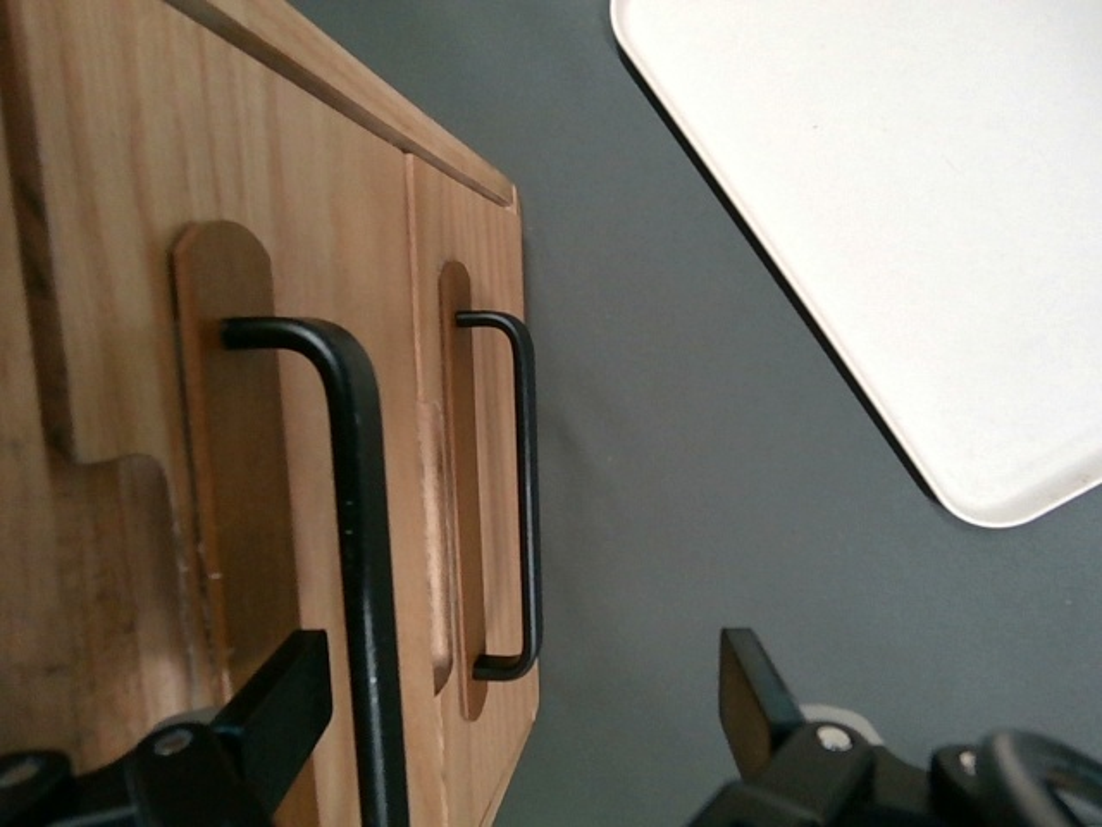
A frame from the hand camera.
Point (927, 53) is 0.0cm above the tabletop.
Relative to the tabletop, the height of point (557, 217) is 0.0cm.
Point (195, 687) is 30.0cm above the tabletop.
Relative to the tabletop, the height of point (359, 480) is 28.1cm.
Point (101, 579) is 31.7cm above the tabletop.
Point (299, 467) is 25.9cm above the tabletop.
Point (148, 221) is 29.7cm above the tabletop.
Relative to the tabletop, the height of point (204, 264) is 28.6cm.
